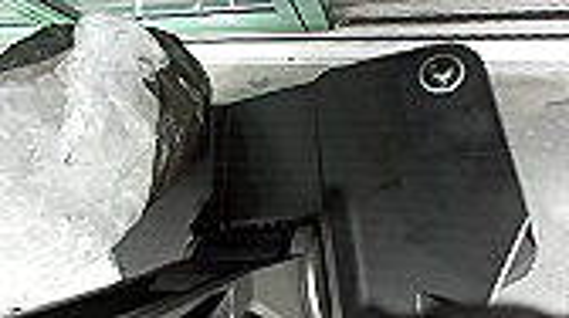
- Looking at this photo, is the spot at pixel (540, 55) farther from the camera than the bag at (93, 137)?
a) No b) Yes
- b
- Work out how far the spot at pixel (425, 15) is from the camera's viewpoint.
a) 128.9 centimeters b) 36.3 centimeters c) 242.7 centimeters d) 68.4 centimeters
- d
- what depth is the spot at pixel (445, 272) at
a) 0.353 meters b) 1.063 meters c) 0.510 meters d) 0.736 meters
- a
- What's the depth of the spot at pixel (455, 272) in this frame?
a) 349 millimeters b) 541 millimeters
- a
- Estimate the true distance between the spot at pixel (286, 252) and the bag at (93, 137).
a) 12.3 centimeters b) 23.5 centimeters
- b
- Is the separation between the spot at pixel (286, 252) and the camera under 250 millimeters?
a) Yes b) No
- b
